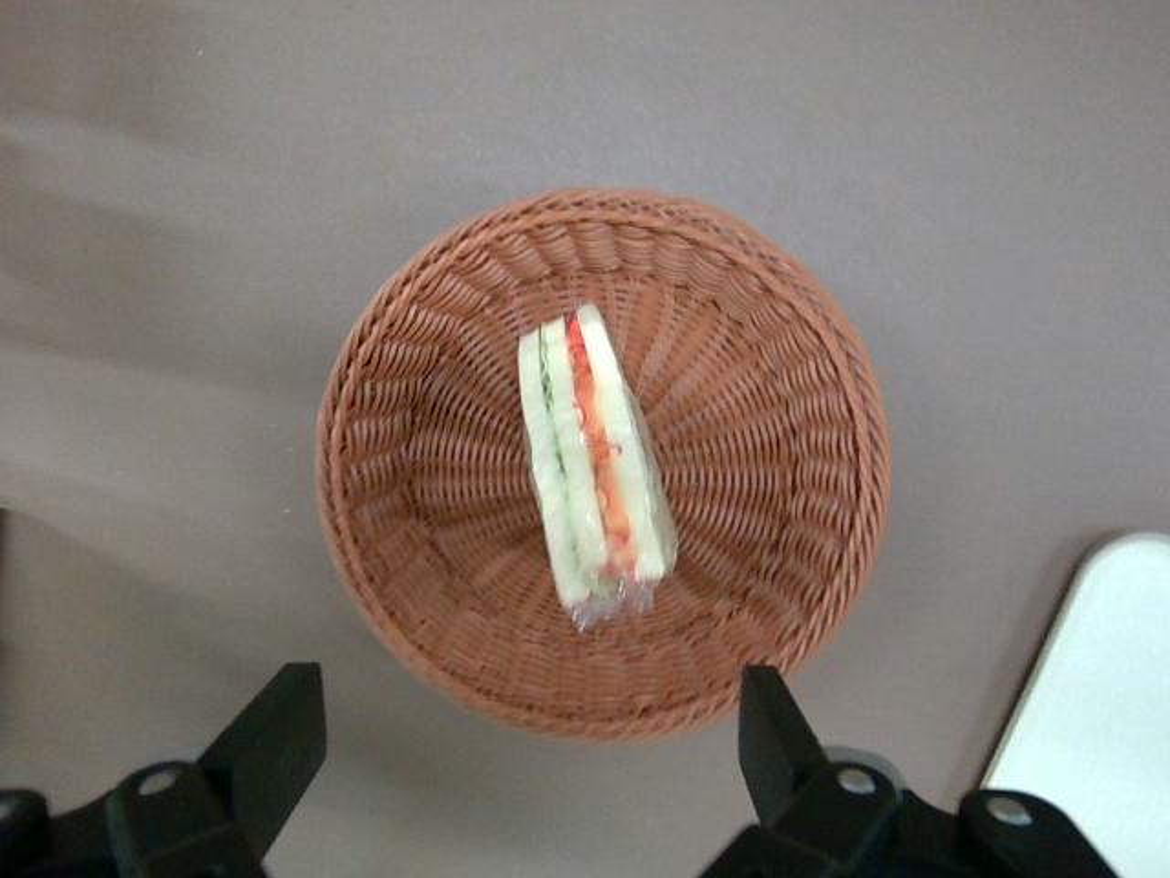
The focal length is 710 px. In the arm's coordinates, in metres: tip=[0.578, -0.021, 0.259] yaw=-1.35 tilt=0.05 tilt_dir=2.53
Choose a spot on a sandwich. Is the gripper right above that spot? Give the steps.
Sandwich: pixel (595, 467)
Spot straight below the gripper: (572, 505)
Gap right in the image ≈ 0.010 m
Gap up in the image ≈ 0.014 m
Image right, in the arm's axes = (cos(yaw), sin(yaw)) = (cos(-1.35), sin(-1.35)) = (0.219, -0.976)
Image up, in the arm's axes = (-sin(yaw), cos(yaw)) = (0.976, 0.219)
Move = gap right · image right + gap up · image up = 0.010 · (0.219, -0.976) + 0.014 · (0.976, 0.219) = (0.016, -0.007) m
Target = tip + move = (0.578, -0.021) + (0.016, -0.007) = (0.594, -0.028) m
Length of the move = √(0.016² + (-0.007)²) = 0.017 m
Lined up (within 0.02 m)? 0.017 < 0.02, so yes
